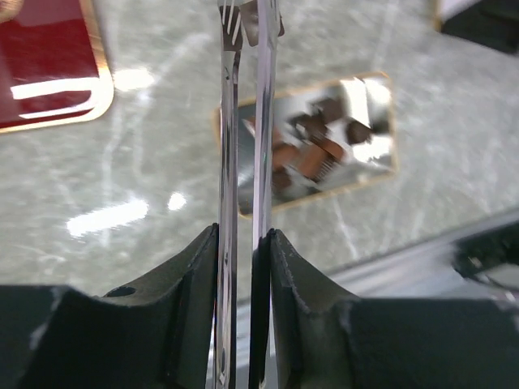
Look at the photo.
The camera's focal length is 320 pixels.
| jaw tips to the tin @ (386, 101) forward along the approach axis | 26.0cm. |
| tool tip to the lumps @ (312, 150) | 23.3cm. |
